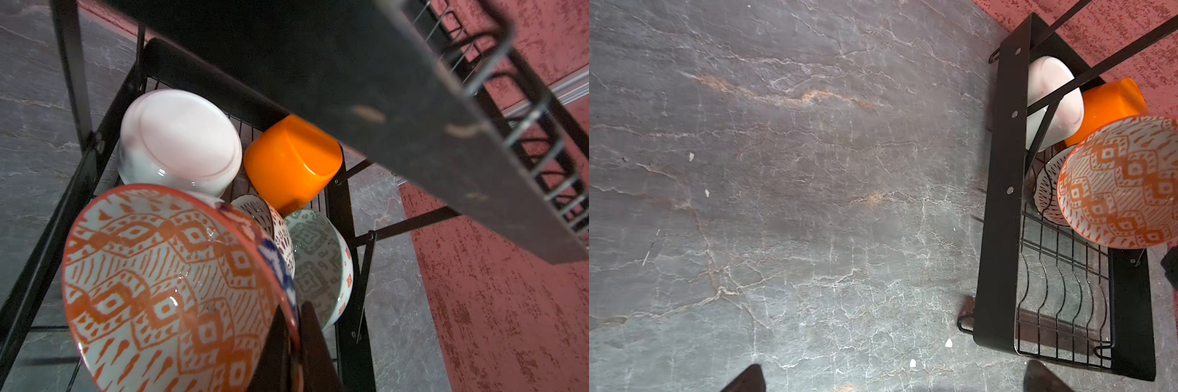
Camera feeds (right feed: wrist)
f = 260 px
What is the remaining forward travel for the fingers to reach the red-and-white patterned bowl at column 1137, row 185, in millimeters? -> approximately 200 mm
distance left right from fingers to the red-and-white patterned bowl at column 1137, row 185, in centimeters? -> 25.9 cm to the right
